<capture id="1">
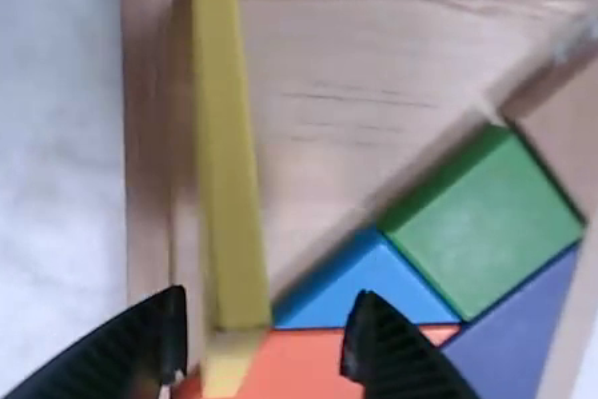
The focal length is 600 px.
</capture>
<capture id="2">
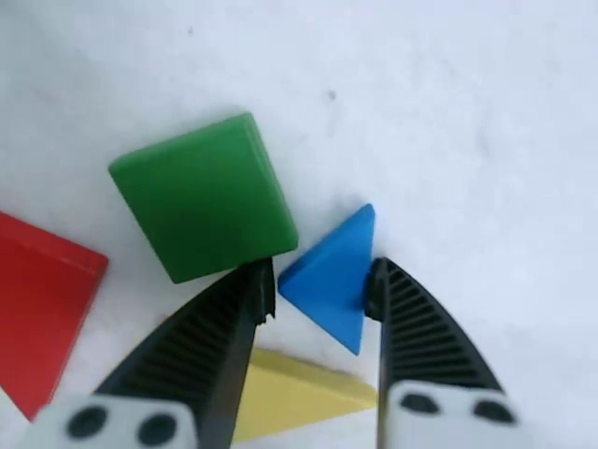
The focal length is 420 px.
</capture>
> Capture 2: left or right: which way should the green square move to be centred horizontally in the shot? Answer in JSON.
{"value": "right"}
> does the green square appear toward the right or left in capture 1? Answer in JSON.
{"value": "right"}
